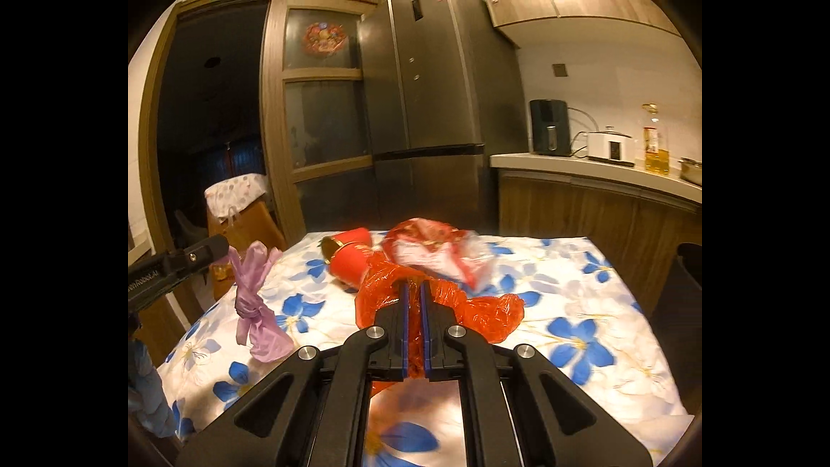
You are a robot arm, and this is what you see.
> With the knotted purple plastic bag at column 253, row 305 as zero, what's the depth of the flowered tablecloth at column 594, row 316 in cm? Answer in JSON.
{"result_cm": 6.0}
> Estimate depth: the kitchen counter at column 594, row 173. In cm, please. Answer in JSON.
{"result_cm": 56.0}
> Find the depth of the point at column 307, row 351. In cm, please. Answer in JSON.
{"result_cm": 6.4}
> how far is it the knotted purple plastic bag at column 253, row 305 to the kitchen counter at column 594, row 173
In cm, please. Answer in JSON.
{"result_cm": 91.4}
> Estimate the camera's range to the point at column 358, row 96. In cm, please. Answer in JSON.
{"result_cm": 119.3}
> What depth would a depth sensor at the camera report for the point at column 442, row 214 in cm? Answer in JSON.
{"result_cm": 101.8}
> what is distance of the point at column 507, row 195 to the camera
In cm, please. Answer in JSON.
{"result_cm": 87.4}
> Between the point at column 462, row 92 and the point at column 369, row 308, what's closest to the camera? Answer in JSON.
{"result": "point at column 369, row 308"}
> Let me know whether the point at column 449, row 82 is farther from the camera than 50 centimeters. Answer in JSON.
{"result": true}
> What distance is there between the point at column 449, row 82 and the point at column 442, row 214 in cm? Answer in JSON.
{"result_cm": 58.8}
